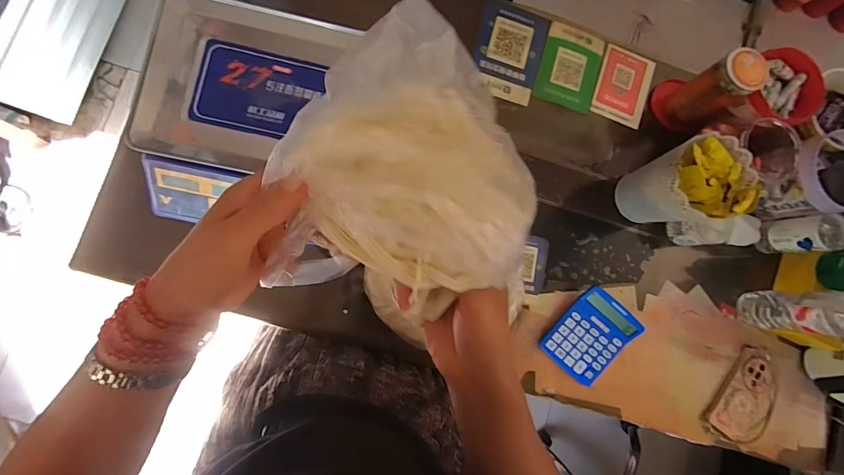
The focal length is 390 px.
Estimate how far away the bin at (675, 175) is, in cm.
65.2
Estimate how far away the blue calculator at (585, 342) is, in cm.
67.9
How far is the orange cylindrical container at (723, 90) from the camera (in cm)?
67.7
